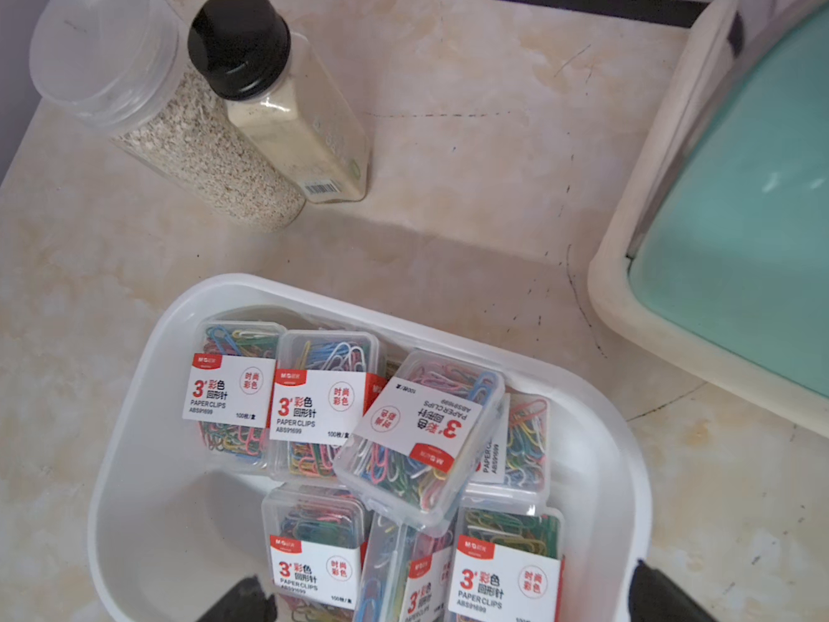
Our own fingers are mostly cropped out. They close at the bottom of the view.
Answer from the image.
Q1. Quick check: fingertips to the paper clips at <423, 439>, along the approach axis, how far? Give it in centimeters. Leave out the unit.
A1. 7.7

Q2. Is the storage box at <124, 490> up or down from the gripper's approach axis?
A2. down

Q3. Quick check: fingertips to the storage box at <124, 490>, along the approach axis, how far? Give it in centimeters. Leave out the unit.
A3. 10.0

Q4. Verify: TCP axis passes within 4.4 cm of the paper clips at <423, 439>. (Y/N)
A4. Y

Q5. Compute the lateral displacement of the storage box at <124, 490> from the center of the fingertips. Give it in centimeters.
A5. left: 16.8

